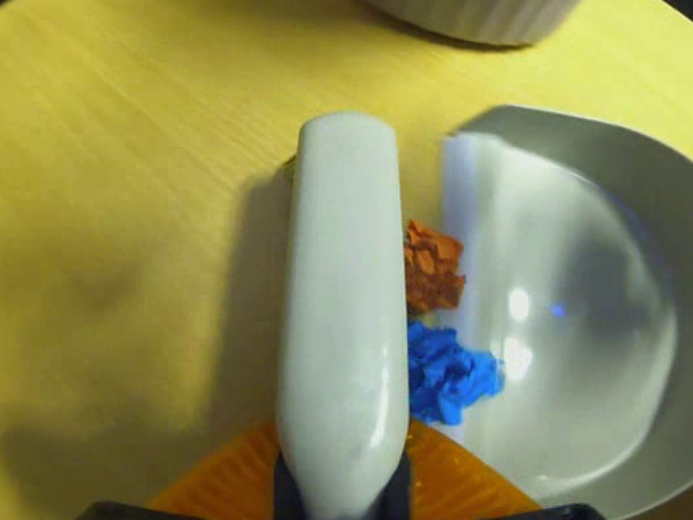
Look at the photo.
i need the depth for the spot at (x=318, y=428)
Roughly 10.1 centimetres from the viewpoint.
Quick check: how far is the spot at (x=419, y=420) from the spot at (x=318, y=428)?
That's roughly 5.2 centimetres.
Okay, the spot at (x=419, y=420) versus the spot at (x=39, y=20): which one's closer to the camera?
The nearer one is the spot at (x=419, y=420).
